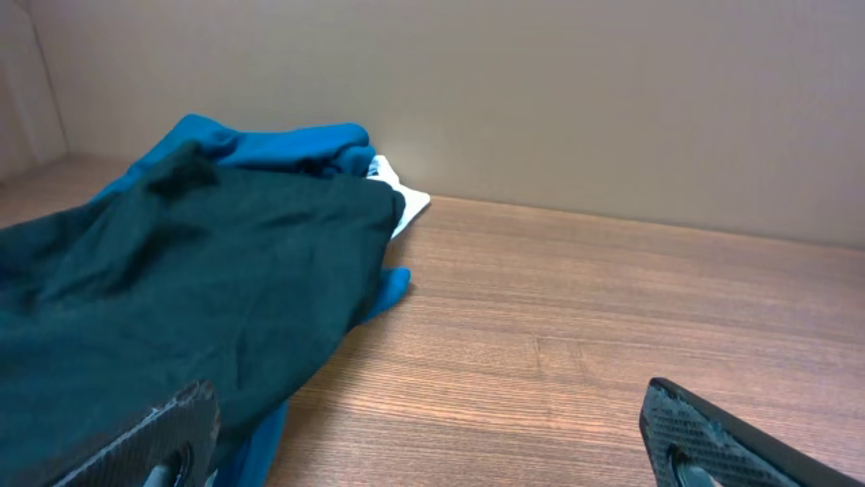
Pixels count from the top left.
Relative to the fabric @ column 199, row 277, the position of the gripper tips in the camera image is lower.
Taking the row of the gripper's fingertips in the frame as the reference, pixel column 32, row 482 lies below it.
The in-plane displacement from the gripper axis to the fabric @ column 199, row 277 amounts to 7 inches left and 4 inches down.
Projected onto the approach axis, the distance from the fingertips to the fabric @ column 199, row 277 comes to 8 inches.
